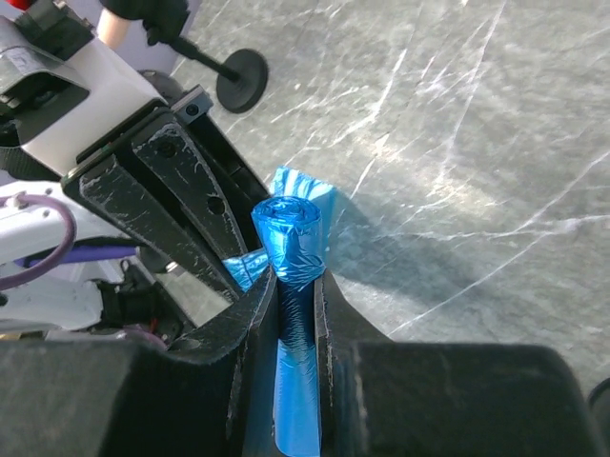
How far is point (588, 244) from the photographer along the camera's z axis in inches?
14.43

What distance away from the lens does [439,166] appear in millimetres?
452

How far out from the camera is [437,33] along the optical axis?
0.468 metres

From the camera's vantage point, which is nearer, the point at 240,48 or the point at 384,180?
the point at 384,180

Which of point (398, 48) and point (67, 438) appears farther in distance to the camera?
point (398, 48)

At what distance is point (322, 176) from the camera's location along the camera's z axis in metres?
0.540

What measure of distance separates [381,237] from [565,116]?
238 mm

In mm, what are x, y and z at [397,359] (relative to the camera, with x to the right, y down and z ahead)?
(7, 12, 33)

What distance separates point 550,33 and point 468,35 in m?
0.086

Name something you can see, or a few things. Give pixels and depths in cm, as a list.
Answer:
- roll [290, 238]: 12.1 cm

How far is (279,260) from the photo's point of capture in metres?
0.125

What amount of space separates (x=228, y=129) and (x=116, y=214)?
0.516 meters

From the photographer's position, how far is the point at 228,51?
67.2 centimetres

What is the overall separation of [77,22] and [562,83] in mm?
439

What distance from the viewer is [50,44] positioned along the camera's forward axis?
133 mm

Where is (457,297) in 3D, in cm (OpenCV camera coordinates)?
(16.7, 8.1, 42.7)

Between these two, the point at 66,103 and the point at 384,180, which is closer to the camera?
the point at 66,103

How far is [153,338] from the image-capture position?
2.254 ft
